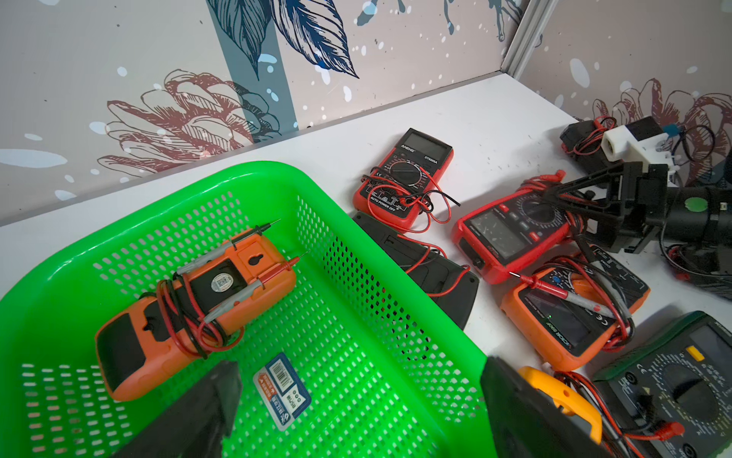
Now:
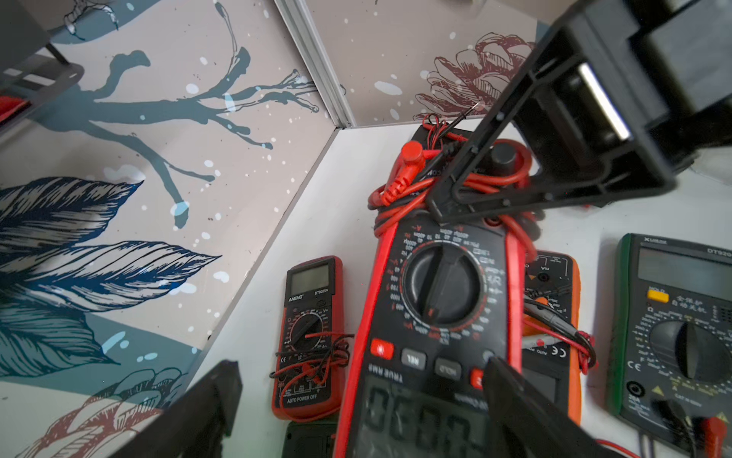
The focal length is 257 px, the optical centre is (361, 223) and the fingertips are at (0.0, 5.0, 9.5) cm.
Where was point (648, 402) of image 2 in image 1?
[635, 389]
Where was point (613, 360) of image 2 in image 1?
[627, 357]
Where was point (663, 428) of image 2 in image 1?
[633, 405]
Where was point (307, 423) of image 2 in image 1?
[377, 220]
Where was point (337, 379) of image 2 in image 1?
[415, 212]
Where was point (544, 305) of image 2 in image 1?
[617, 287]
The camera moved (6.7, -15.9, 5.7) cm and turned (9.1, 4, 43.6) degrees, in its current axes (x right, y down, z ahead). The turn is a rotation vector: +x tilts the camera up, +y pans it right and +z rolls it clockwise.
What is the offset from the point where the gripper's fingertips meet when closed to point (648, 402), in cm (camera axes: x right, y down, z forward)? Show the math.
In image 1: (635, 389)
Lens distortion: small
With the camera's turn undone = (635, 389) rotated by (-9.1, -4, -43.6) degrees = (661, 199)
Disparity in y = 199 - 402 = -203 px
Pixels from centre = 199 - 223 = -24 px
Depth = (focal length · move down - pixels from centre · move ahead) / disparity = (257 · (-15.9) - (-24) · 5.7) / (-203) = (-4086.3 - (-136.8)) / (-203) = -3949.5 / (-203) = 19.5 cm
Right of the camera ≈ 21.9 cm
Down from the camera ≈ 12.7 cm
From the fingertips = (right, down, depth) - fingertips = (21.9, 12.7, 19.5) - (0.0, 5.0, 9.5) = (21.9, 7.7, 10.0) cm
Between the fingers? no
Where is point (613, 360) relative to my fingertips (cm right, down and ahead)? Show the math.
In image 1: (627, 357)
Lens distortion: small
With the camera's turn undone = (627, 357) rotated by (-9.1, -4, -43.6) degrees = (631, 183)
Disparity in y = 183 - 360 = -177 px
Pixels from centre = 183 - 223 = -40 px
Depth = (focal length · move down - pixels from centre · move ahead) / disparity = (257 · (-15.9) - (-40) · 5.7) / (-177) = (-4086.3 - (-228)) / (-177) = -3858.3 / (-177) = 21.8 cm
Right of the camera ≈ 21.5 cm
Down from the camera ≈ 10.9 cm
From the fingertips = (right, down, depth) - fingertips = (21.5, 10.9, 21.8) - (0.0, 5.0, 9.5) = (21.5, 5.9, 12.3) cm
Between the fingers? no
